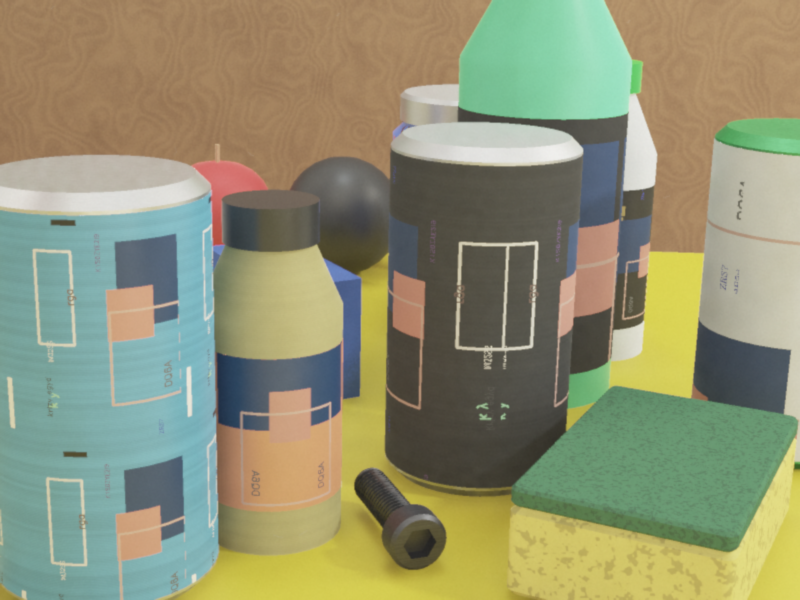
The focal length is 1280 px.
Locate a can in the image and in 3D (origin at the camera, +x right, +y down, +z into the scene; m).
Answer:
[479,301], at (0.026, 0.000, 0.421)

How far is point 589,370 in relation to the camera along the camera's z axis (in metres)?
0.530

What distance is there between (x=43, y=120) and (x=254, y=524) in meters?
0.730

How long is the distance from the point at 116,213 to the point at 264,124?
0.725 m

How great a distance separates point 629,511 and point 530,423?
86 millimetres

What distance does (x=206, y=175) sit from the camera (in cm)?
72.0

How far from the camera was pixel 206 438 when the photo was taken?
1.207ft

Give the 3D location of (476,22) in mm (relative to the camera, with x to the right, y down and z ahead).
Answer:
(61, -220, 1012)

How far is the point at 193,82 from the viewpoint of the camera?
40.75 inches

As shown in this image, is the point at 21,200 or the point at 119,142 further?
the point at 119,142

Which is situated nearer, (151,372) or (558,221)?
(151,372)

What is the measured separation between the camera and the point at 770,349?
0.460 meters

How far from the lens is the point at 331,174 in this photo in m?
0.698

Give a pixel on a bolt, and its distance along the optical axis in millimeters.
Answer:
(401, 521), 387 millimeters

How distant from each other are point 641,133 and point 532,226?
0.174 meters

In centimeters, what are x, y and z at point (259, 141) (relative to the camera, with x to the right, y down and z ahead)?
(-11.5, -13.0, 104.6)

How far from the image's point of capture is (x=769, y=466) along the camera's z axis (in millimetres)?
388

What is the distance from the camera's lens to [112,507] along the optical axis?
349 mm

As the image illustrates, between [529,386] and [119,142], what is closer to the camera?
[529,386]
